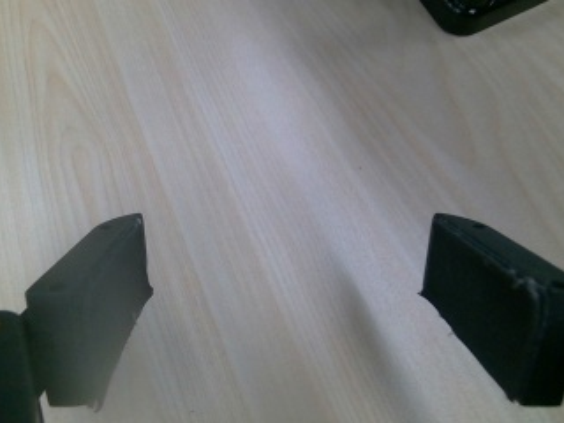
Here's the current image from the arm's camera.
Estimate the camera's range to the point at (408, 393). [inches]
5.9 in
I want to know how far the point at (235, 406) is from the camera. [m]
0.153 m
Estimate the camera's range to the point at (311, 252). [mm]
168 mm
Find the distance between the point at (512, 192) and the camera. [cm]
17.0 cm
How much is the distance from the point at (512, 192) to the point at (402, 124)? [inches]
2.1 in
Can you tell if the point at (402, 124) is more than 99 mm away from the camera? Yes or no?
Yes
